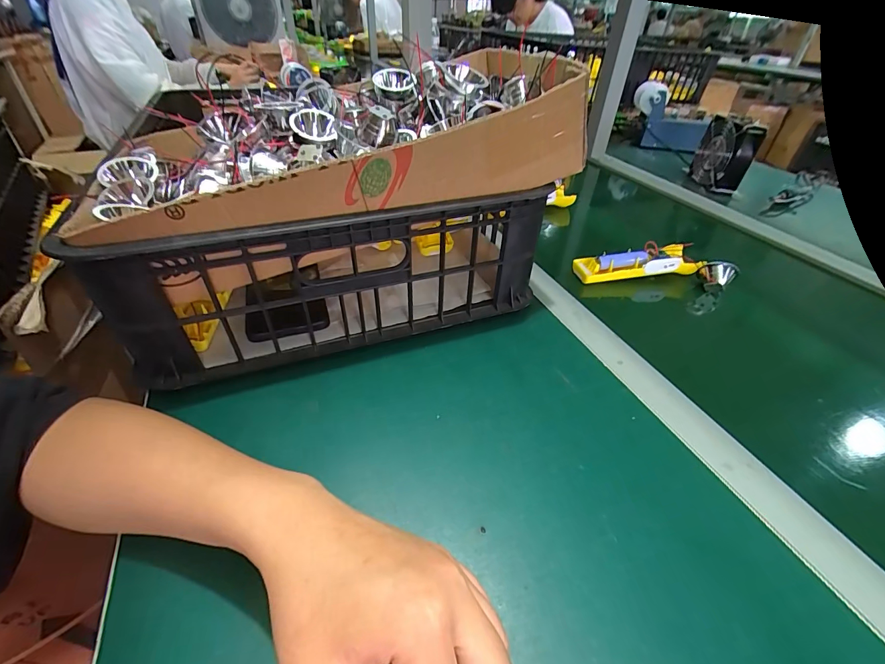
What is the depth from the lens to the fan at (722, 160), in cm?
76.2
